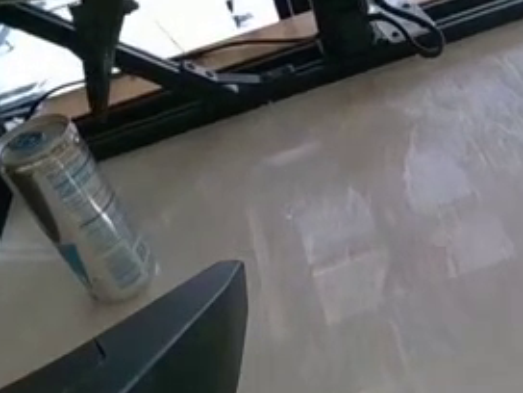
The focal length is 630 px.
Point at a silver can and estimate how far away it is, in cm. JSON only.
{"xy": [41, 157], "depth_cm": 38.4}
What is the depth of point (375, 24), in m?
0.640
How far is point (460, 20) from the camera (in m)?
0.641
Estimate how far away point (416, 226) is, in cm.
45.1
